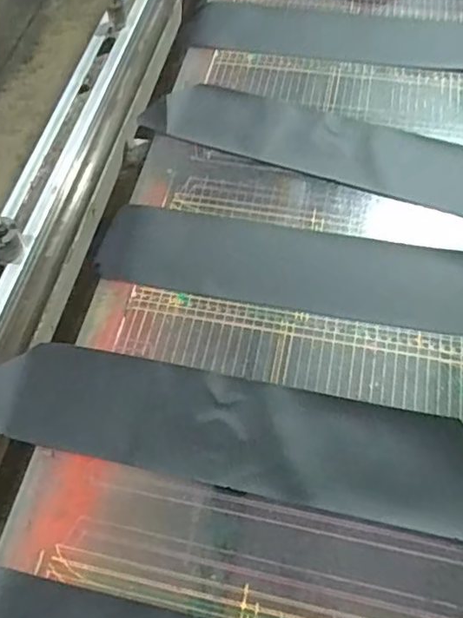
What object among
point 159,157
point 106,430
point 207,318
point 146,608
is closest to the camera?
point 146,608

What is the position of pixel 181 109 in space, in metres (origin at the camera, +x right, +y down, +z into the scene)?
(-0.061, -0.237, 0.710)

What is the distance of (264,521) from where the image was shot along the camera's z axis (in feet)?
1.603

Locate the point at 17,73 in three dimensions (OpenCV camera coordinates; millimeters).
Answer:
(-599, -659, 1655)

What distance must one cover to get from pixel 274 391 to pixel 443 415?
0.149m

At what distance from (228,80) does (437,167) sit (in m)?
0.268

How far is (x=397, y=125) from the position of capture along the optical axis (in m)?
0.687

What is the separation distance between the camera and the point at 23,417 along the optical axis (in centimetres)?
52.2

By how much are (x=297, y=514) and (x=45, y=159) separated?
47.1 centimetres

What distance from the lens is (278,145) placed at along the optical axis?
2.231 ft

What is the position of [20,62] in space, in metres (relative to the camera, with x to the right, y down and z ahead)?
(-0.594, -0.693, 1.663)

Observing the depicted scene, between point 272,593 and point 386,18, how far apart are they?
27.50 inches

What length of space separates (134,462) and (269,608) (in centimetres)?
16.3

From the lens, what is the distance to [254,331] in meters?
0.576

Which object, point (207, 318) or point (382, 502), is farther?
point (207, 318)

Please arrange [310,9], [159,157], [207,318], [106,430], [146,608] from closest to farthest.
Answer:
[146,608], [106,430], [207,318], [159,157], [310,9]

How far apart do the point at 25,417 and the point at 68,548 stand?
0.396 ft

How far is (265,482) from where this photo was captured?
502 mm

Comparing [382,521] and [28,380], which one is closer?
[382,521]

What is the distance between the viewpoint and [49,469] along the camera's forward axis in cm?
51.2

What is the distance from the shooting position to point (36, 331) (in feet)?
1.896

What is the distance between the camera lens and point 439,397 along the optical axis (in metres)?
0.536

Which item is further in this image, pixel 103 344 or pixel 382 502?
pixel 103 344
